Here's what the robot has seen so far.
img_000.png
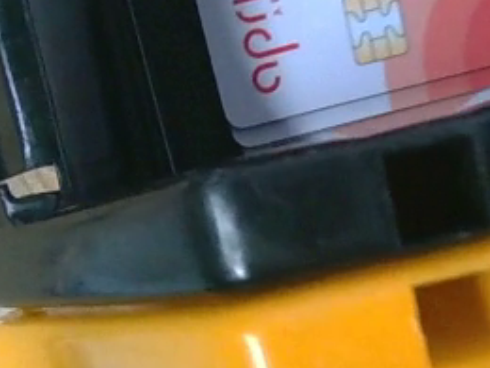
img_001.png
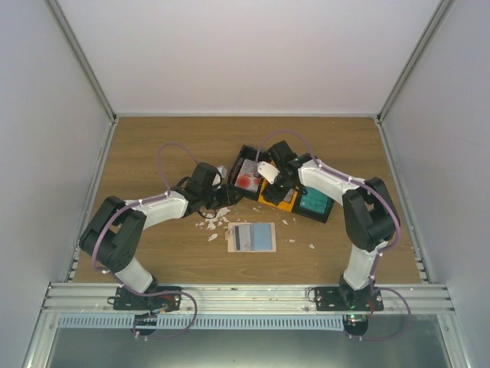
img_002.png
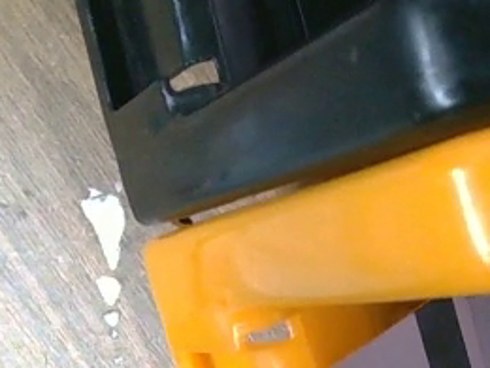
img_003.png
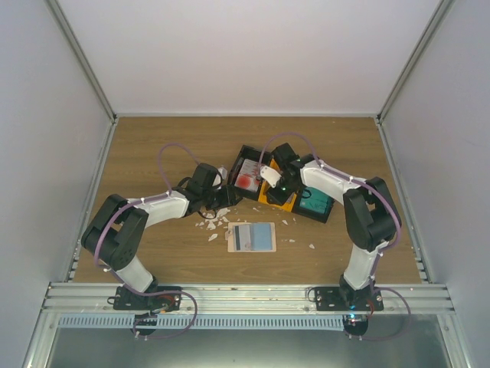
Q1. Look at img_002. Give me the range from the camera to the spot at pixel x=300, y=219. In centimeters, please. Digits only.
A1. 6.1

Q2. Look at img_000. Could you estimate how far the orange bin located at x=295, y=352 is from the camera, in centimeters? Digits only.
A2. 5.3

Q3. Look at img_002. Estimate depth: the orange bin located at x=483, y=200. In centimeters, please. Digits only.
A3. 4.4

